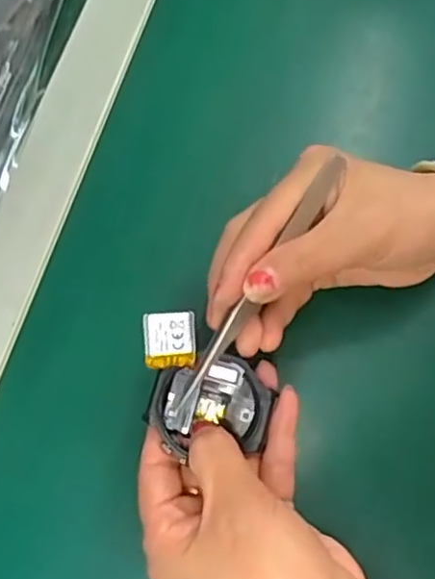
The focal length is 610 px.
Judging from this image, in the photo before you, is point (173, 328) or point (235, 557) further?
point (173, 328)

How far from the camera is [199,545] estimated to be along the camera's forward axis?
0.229m

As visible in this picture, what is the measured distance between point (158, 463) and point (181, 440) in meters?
0.013

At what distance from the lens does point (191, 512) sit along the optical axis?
25.2cm

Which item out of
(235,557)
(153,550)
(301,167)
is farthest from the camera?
(301,167)

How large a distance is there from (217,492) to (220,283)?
0.082 metres

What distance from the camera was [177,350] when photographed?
265mm

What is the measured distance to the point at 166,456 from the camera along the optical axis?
0.879 ft

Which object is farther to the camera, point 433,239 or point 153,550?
point 433,239

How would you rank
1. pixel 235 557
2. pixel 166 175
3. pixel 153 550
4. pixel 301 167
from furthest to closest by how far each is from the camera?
pixel 166 175
pixel 301 167
pixel 153 550
pixel 235 557

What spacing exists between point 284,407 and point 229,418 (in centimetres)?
2.6

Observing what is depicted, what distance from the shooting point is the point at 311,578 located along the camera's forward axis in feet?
0.714

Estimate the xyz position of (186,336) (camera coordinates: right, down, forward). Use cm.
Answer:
(-1.3, 2.0, 26.7)

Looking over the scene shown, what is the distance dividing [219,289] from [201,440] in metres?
0.061

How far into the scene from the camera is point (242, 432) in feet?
0.900

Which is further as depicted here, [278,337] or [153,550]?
[278,337]

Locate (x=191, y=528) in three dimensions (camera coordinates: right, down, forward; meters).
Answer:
(-0.010, 0.093, 0.240)

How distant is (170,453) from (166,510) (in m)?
0.026

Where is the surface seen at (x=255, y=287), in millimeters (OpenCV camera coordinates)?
(16, -1, 250)

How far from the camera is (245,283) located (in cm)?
25.1

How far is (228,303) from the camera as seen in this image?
254mm

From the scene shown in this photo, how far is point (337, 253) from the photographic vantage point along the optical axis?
0.815ft

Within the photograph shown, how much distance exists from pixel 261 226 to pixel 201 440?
91 millimetres
